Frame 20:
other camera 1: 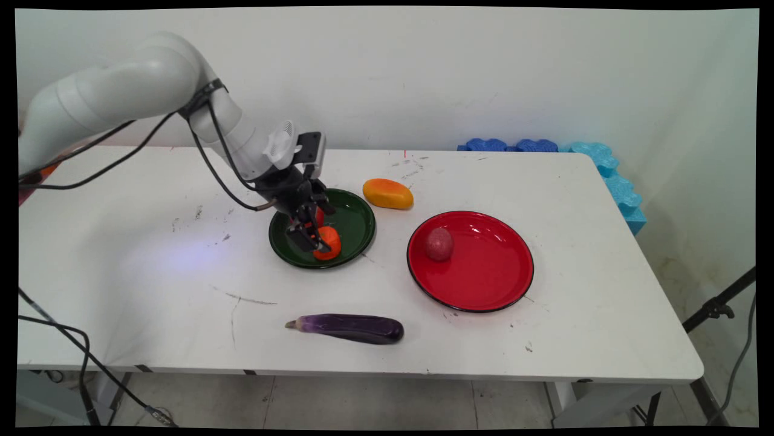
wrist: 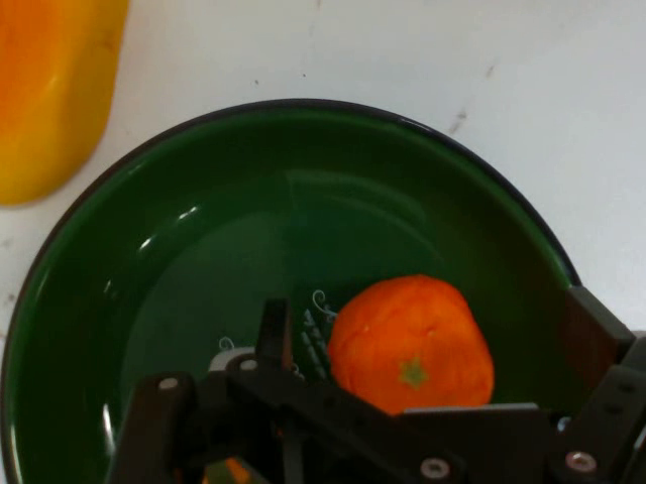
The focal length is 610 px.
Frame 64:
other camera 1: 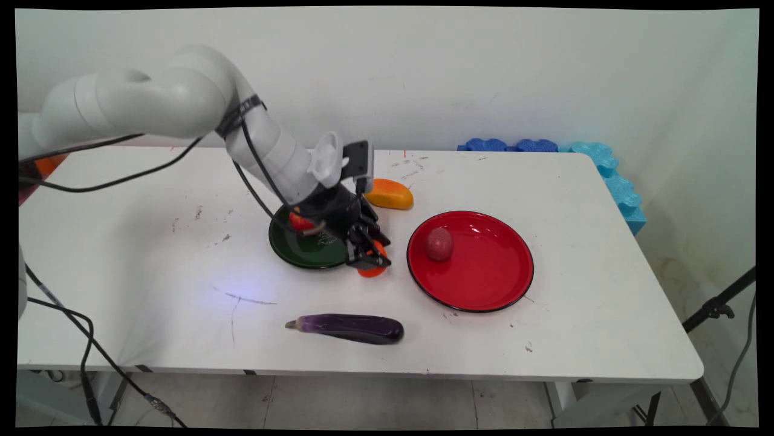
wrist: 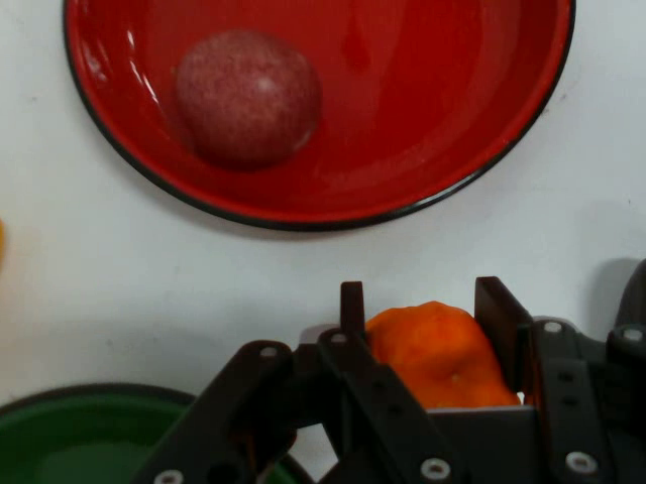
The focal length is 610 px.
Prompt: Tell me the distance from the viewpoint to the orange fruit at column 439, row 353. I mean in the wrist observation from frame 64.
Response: 167 mm

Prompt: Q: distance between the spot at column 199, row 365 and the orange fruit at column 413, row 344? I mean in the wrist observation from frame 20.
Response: 88 mm

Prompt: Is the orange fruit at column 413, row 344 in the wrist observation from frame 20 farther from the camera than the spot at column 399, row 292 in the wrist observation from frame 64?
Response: No

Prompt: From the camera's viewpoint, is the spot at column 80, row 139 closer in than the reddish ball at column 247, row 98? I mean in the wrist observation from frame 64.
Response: No

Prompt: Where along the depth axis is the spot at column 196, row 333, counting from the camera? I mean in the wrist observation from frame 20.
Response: 246 mm

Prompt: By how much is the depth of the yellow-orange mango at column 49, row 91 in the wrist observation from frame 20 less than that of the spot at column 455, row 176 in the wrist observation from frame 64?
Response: 37 mm

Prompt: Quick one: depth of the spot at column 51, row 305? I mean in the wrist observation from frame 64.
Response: 282 mm

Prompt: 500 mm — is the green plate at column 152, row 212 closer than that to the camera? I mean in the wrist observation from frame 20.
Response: Yes

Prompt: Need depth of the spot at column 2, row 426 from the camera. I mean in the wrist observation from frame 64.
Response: 240 mm

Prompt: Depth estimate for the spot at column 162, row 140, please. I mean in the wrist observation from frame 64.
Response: 282 mm

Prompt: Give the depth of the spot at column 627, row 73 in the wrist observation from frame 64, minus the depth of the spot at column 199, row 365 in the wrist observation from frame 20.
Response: 56 mm

